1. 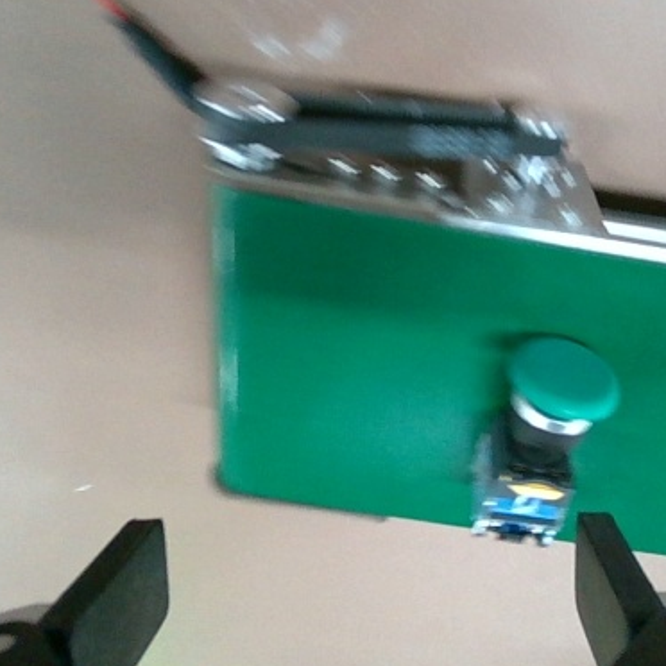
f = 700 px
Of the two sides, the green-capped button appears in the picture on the right.
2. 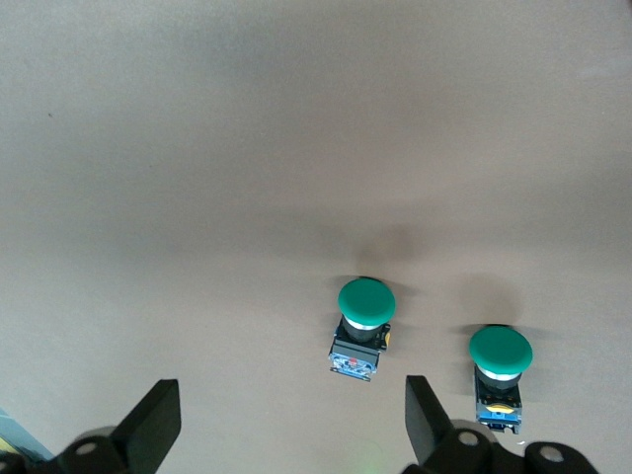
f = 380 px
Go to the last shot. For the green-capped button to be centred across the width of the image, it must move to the left.
